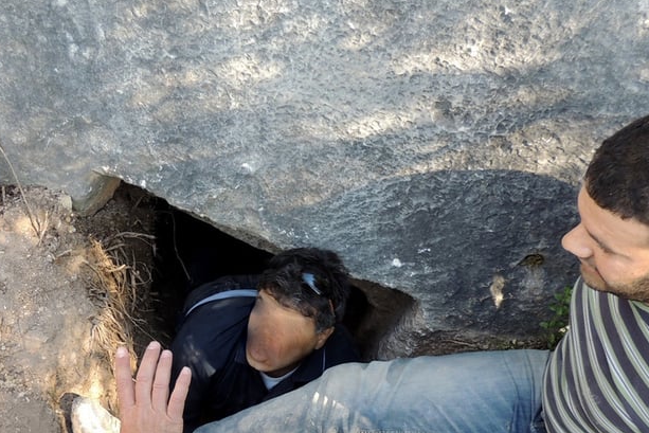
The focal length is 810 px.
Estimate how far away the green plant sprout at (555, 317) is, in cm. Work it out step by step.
Edges: (572, 285), (545, 348)
True span ≈ 24.0 cm
Apparent span = √((572 − 545)² + (348 − 285)²) = 69 px
Distance = focal length × true span ÷ apparent span = 810 × 24.0 ÷ 69 = 281.7 cm
